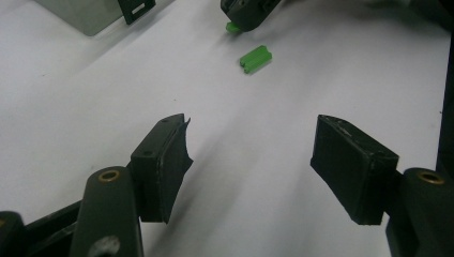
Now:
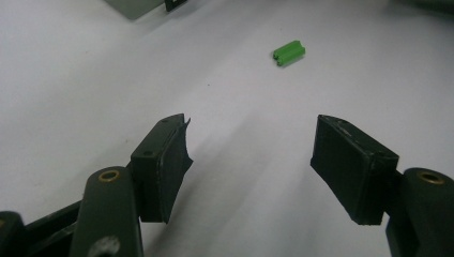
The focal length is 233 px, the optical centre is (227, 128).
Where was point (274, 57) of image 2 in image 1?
[241, 64]
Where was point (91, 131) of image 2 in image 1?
[54, 159]
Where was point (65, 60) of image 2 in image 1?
[20, 85]
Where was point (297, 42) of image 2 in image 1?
[263, 47]
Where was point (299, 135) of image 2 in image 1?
[269, 143]
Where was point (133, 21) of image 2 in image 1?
[92, 38]
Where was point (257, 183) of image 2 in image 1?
[229, 196]
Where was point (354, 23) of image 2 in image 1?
[319, 23]
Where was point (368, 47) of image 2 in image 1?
[333, 47]
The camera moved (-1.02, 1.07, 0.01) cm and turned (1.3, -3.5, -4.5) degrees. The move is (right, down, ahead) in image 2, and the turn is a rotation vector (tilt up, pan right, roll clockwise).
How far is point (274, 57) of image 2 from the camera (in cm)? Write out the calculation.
In image 1: (241, 64)
Lens distortion: small
With the camera's turn undone = (241, 64) rotated by (-1.3, 3.5, 4.5) degrees = (260, 71)
Parallax in x = 260 - 274 = -14 px
Pixels from centre = 260 - 227 = 33 px
Depth = (focal length × move right - pixels from centre × move ahead) / parallax = (233 × (-1.02) - 33 × 0.01) / (-14) = (-237.66 - 0.33) / (-14) = -237.99 / (-14) = 17.0 cm
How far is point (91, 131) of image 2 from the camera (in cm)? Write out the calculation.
In image 1: (54, 159)
Lens distortion: small
With the camera's turn undone = (54, 159) rotated by (-1.3, 3.5, 4.5) degrees = (73, 150)
Parallax in y = 150 - 131 = 19 px
Pixels from centre = 150 - 128 = 22 px
Depth = (focal length × move down - pixels from centre × move ahead) / parallax = (233 × 1.07 - 22 × 0.01) / 19 = (249.31 - 0.22) / 19 = 249.09 / 19 = 13.1 cm
